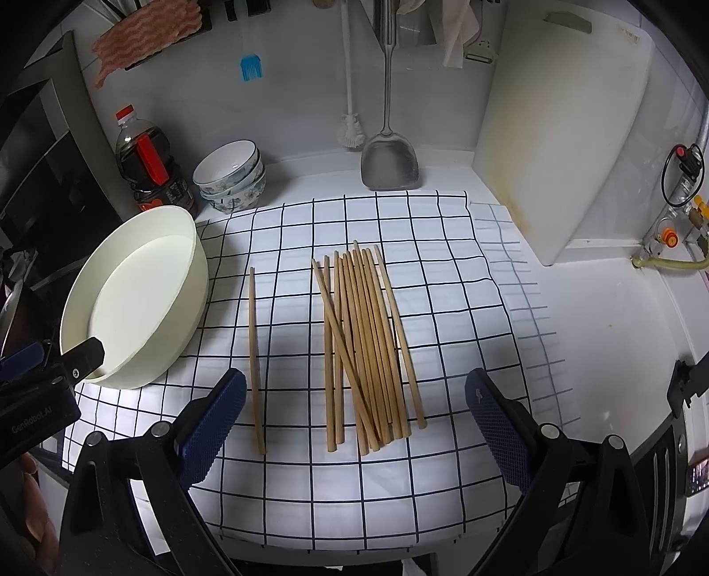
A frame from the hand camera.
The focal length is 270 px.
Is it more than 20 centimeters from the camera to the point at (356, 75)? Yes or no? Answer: yes
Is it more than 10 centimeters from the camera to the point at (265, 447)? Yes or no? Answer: yes
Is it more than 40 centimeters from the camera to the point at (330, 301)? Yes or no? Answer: no
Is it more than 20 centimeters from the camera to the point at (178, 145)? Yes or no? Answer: yes
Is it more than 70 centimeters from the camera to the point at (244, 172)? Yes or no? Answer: no
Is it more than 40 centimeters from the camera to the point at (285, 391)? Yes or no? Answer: no
